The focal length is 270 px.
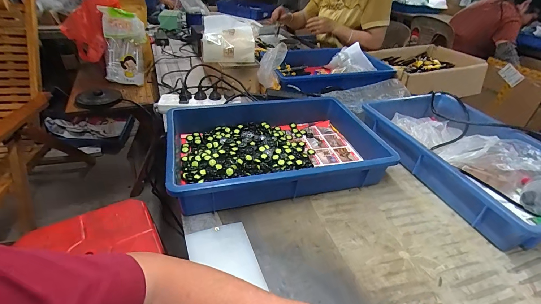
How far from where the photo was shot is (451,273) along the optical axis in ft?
1.35

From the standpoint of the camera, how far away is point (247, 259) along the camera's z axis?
16.01 inches

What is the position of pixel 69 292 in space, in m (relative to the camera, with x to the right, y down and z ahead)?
(-0.150, 0.105, 0.201)

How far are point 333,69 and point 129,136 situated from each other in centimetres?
121.3

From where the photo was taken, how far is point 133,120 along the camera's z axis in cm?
157.1

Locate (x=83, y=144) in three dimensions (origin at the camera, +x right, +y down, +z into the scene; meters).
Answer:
(-1.020, -0.038, 1.475)

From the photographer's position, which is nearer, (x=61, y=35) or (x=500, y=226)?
(x=500, y=226)

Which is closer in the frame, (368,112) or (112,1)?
(368,112)

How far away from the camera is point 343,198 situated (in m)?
0.54

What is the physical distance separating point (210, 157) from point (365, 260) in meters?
0.34

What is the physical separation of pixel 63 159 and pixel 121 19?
74.9 cm

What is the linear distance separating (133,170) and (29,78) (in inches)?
21.64

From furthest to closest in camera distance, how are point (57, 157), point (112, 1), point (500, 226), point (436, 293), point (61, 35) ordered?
1. point (57, 157)
2. point (61, 35)
3. point (112, 1)
4. point (500, 226)
5. point (436, 293)

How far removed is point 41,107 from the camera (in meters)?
1.01

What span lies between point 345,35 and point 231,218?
1063 mm

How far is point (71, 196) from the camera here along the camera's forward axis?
1.26 m

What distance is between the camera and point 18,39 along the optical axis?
971 millimetres

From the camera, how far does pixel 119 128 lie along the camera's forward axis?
1586 mm

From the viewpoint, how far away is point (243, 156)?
0.56 metres

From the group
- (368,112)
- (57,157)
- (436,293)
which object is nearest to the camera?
(436,293)

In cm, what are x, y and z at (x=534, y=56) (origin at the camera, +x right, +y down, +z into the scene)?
(141.6, -51.5, 145.4)

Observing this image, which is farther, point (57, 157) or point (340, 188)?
point (57, 157)

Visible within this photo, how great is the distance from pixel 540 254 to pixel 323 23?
42.27 inches
